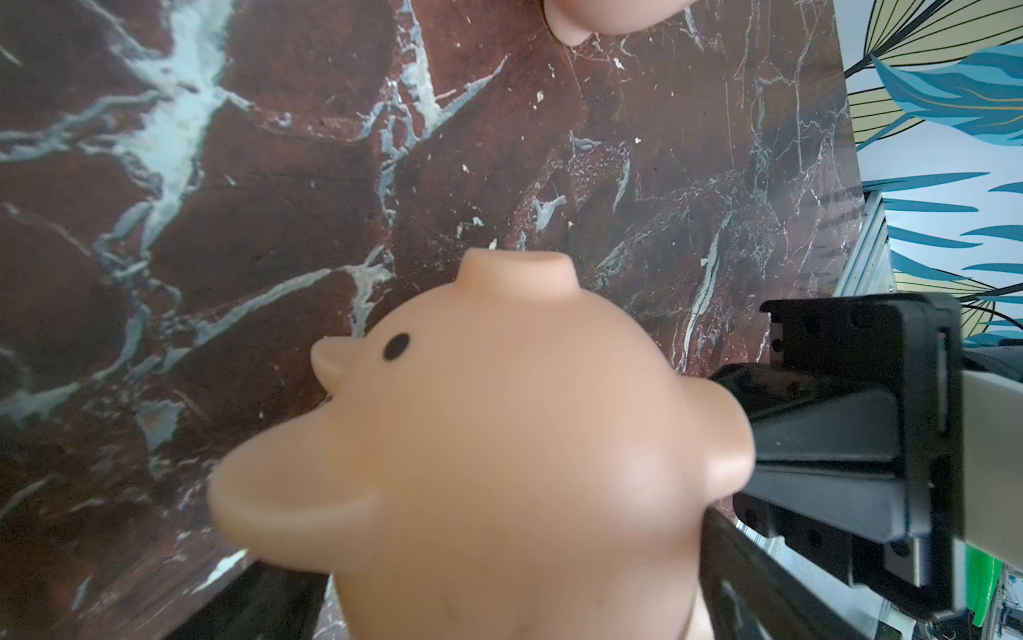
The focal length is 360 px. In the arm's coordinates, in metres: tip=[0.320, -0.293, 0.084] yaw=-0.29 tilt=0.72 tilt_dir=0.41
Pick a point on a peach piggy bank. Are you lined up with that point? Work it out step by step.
Peach piggy bank: at (502, 476)
Spot straight below the gripper: (510, 521)
Offset right in the picture ≈ -0.018 m
Offset up in the picture ≈ 0.026 m
Picture right, in the arm's axes = (cos(yaw), sin(yaw)) = (cos(-0.29), sin(-0.29)) = (0.958, -0.286)
Picture up, in the arm's axes = (-sin(yaw), cos(yaw)) = (0.286, 0.958)
Move = offset right × picture right + offset up × picture up = -0.018 × (0.958, -0.286) + 0.026 × (0.286, 0.958) = (-0.010, 0.030) m
Target = tip + move = (0.320, -0.293) + (-0.010, 0.030) = (0.310, -0.263) m
Distance to move = √((-0.010)² + 0.030²) = 0.032 m
Lined up (within 0.02 m)? 0.032 ≥ 0.02, so no
